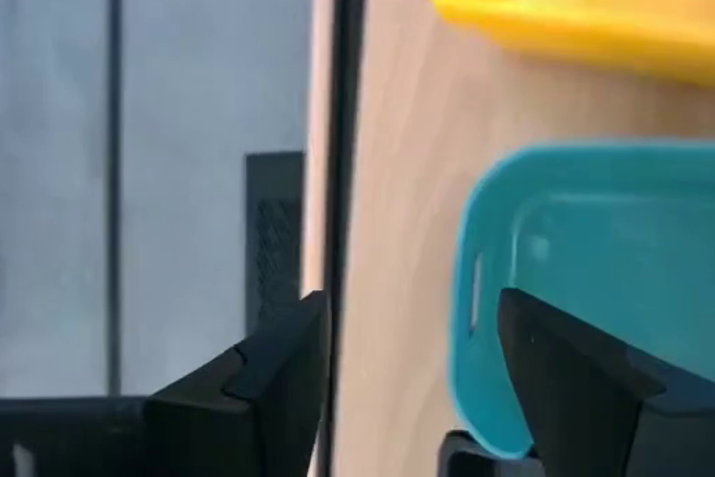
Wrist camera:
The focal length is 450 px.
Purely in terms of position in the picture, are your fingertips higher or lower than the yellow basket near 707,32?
Lower.
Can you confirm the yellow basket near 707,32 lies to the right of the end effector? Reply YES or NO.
YES
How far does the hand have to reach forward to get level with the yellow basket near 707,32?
Roughly 0.041m.
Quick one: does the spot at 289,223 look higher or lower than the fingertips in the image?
Higher.
